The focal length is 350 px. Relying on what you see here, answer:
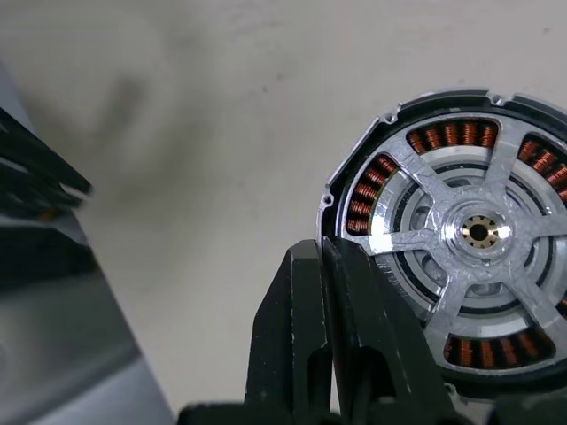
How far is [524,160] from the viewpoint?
0.306 feet

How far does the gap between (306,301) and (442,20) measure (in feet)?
0.49

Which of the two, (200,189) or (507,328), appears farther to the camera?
(200,189)

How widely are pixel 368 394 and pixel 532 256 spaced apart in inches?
2.42

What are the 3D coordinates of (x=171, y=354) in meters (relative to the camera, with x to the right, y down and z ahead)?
(-0.045, 0.057, 0.141)

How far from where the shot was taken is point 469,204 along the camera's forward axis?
0.09m

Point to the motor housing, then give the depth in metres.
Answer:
[455, 132], 0.097 metres

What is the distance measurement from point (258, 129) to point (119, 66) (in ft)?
0.26

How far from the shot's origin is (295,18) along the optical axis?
0.17 m

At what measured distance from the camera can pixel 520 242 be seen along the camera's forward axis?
8.9cm

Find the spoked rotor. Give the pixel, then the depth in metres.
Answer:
[443, 253], 0.093 metres

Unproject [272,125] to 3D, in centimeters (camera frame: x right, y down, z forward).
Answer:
(-0.4, -4.1, 15.8)

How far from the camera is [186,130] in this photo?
0.16m

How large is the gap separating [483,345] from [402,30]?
0.14 meters

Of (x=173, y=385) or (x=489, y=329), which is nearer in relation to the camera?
(x=489, y=329)

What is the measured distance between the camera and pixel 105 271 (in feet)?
0.49

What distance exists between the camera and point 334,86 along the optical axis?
0.16 m

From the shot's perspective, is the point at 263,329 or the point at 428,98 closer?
the point at 263,329

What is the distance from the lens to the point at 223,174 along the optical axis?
0.16 meters
